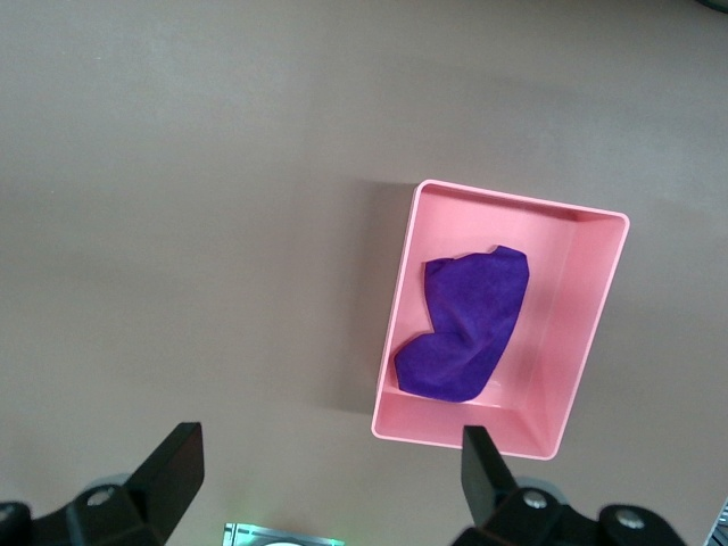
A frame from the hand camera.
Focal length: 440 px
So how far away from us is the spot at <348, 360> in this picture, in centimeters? 62.6 centimeters
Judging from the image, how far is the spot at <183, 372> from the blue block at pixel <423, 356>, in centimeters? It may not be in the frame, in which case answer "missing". missing
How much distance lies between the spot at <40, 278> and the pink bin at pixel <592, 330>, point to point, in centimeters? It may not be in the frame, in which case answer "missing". 71.1 centimeters
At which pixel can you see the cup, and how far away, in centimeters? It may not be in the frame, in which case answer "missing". missing
